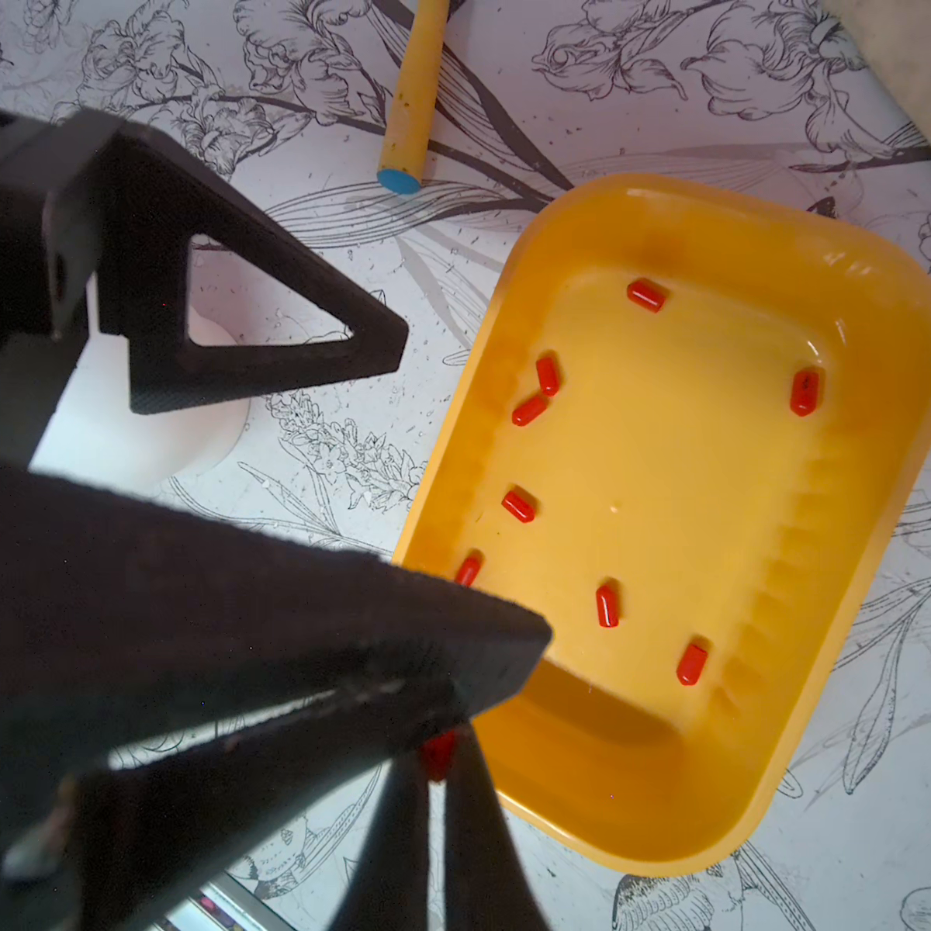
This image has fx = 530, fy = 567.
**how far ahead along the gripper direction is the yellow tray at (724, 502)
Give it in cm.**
15.7

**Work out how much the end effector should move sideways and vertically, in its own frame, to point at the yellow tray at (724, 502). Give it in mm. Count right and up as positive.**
139, -44

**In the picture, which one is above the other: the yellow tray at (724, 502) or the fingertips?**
the yellow tray at (724, 502)

